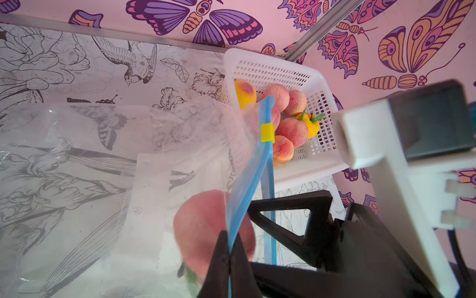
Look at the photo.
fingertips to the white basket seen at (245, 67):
3 centimetres to the right, 7 centimetres up, 31 centimetres forward
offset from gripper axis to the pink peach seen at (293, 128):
15 centimetres to the right, 6 centimetres down
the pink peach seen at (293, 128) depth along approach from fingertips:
32 centimetres
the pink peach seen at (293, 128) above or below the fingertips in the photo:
above
